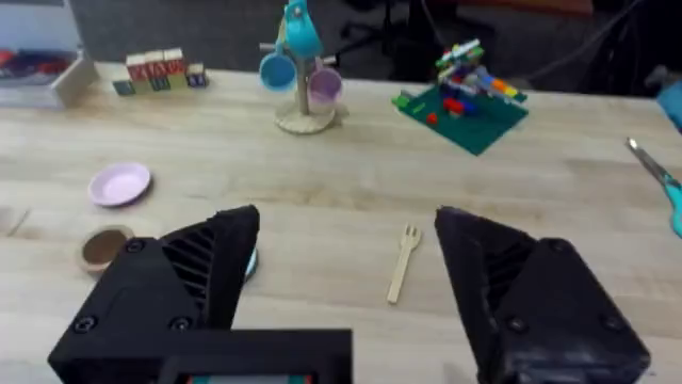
Which one's nearer, the brown container located at 102,248 or the surface at 281,225? Tell me briefly.
Answer: The brown container located at 102,248 is in front.
Check which of the wooden fork located at 402,262 and the pink plate located at 118,185 is farther from the camera. Tell me briefly.
Answer: The pink plate lies farther out.
From the brown container located at 102,248, how far is the pink plate located at 118,185? Round it. Tell me briefly.
Answer: approx 14 cm
I want to know how far the surface at 78,43 is from the camera. Round it. Tell me briefly.
Answer: It's roughly 68 cm from the lens.
How far does the surface at 53,69 lie from the point of view of this shot? Round it. Tell me briefly.
Answer: I'd estimate 66 cm.
What's the depth of the surface at 486,126 in this frame? Round it. Tell me briefly.
Answer: It's about 64 cm away.
How far is the surface at 158,72 from where the picture was taken? Round it. Tell me briefly.
Answer: Maybe 67 cm.
